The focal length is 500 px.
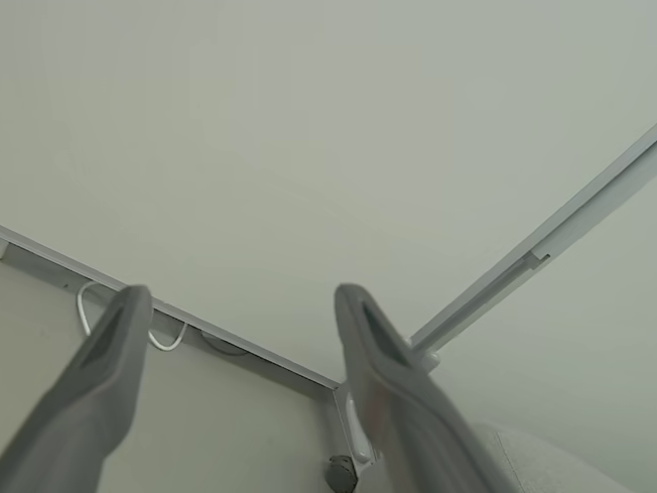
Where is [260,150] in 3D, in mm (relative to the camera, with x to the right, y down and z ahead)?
(-94, -133, 681)

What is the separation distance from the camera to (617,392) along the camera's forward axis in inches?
43.27

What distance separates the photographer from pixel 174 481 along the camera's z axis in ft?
2.143

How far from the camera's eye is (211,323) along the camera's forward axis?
836 millimetres

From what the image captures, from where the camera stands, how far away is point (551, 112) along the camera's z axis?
72.9 cm

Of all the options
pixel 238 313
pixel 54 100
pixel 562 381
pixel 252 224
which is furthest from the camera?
pixel 562 381

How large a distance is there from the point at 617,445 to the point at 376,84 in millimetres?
1068

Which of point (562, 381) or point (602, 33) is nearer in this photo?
point (602, 33)

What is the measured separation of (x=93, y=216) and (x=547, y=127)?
66.5 centimetres

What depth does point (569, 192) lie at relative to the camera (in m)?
0.808

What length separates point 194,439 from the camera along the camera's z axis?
733 millimetres

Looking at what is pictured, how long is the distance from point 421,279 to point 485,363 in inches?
10.62

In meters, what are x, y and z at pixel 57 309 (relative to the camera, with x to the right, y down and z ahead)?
(-0.428, 0.099, 0.728)

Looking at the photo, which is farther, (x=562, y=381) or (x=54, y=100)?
(x=562, y=381)

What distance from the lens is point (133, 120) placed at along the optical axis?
62.5 centimetres

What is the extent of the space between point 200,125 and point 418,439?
2.084 feet

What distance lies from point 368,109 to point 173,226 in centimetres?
32.5

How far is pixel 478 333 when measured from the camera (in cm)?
95.2

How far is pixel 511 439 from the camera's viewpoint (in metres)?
0.646

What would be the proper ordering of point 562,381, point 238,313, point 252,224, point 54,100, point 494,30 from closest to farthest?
point 54,100 → point 494,30 → point 252,224 → point 238,313 → point 562,381

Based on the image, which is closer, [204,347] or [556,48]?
[556,48]

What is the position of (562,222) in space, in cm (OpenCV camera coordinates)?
(37.2, -3.8, 84.1)

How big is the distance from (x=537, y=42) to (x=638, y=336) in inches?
25.07
